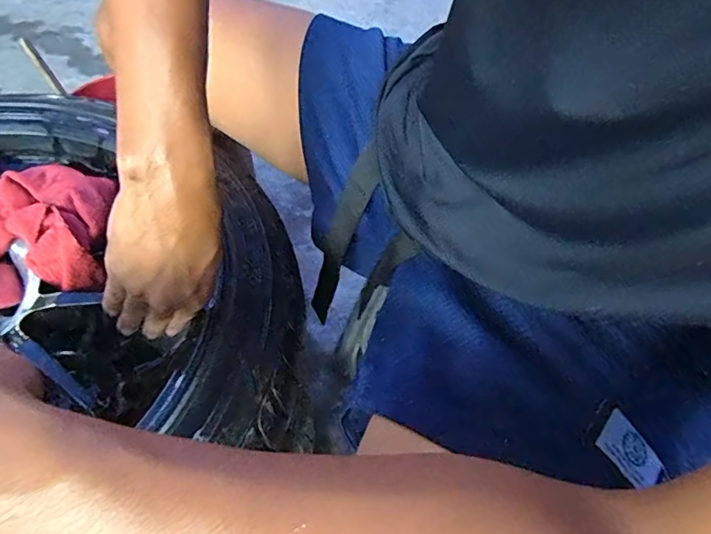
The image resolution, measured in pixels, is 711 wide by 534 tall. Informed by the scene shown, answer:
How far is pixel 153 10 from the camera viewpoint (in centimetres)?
27.5

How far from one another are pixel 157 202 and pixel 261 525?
0.199m

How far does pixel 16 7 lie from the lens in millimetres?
1629

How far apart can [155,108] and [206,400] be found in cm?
20.2

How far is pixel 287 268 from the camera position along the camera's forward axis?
458 millimetres

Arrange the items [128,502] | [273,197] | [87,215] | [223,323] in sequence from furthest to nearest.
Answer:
[273,197]
[87,215]
[223,323]
[128,502]

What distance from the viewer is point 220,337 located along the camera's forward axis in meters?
0.390

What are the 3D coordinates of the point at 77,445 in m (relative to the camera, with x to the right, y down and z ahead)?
(-0.099, 0.063, 0.176)

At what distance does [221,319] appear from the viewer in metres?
0.396

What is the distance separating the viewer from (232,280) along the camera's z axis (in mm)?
417

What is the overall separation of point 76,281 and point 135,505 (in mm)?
311

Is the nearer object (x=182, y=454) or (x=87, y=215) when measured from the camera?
(x=182, y=454)

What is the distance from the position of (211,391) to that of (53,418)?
0.621ft

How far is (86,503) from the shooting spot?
0.168 metres

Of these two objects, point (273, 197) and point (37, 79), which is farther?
point (37, 79)

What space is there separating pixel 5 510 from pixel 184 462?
5.9 cm

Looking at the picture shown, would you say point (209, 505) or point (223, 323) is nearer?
point (209, 505)

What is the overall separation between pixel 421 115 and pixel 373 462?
0.291 metres

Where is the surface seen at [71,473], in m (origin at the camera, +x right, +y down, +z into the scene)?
(-0.097, 0.071, 0.170)

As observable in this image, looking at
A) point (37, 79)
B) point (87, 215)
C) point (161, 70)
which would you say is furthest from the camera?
point (37, 79)

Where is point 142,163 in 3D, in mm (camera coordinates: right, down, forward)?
(-124, -60, 290)

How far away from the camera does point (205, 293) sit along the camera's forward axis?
35.3 cm

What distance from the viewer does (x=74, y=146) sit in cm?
54.0
